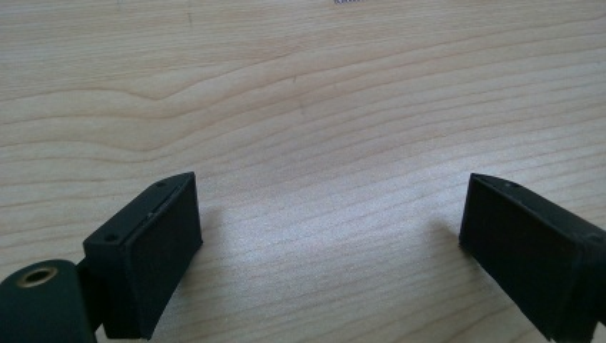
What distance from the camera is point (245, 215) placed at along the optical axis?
10.5 cm

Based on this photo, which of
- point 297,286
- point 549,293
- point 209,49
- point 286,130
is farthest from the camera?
point 209,49

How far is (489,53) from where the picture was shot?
140mm

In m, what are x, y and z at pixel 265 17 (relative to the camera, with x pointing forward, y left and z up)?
(0.152, 0.019, 0.076)

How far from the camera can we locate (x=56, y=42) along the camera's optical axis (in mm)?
144

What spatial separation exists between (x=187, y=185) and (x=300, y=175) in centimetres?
4.2

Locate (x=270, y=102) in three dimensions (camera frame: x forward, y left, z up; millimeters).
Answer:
(127, 13, 28)

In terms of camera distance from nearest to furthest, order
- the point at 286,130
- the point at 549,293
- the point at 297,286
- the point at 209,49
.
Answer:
1. the point at 549,293
2. the point at 297,286
3. the point at 286,130
4. the point at 209,49

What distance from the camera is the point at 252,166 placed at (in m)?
0.114

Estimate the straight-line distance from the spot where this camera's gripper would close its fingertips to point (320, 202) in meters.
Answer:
0.008

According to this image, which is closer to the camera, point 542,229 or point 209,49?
point 542,229

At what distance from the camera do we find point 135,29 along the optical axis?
0.148m

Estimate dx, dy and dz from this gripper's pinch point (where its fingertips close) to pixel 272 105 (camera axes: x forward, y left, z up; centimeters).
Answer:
(1.3, 2.2, 3.5)

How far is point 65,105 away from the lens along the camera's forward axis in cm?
12.7

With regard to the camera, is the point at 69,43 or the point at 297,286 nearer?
the point at 297,286

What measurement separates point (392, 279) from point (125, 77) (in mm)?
134

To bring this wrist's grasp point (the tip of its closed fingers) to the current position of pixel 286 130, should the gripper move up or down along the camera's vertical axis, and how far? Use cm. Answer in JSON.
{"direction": "up", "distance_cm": 2.3}

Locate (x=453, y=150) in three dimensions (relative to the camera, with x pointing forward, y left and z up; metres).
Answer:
(0.117, -0.057, 0.008)

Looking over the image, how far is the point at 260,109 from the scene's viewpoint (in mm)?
126

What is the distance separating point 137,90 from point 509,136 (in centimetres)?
15.1

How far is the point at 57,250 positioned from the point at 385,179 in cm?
11.2

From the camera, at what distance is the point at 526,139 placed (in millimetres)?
119

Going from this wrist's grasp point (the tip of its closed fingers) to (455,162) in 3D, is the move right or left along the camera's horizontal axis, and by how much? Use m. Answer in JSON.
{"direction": "right", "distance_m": 0.047}

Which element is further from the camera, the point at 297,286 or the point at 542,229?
the point at 297,286

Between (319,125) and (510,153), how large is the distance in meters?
0.073

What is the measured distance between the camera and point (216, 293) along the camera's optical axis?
9.4 cm

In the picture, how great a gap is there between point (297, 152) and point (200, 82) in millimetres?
54
